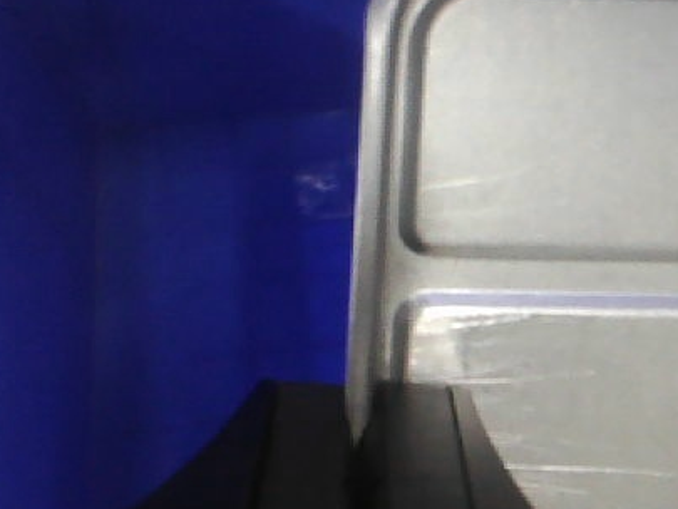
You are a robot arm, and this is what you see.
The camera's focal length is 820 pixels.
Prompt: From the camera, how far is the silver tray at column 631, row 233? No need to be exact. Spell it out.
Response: One hundred twenty-seven millimetres

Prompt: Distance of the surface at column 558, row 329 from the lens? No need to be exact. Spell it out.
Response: One hundred twenty-eight millimetres

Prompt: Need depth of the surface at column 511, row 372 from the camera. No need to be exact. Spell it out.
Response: One hundred twenty-eight millimetres

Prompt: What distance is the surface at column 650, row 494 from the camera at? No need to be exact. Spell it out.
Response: One hundred thirty-three millimetres

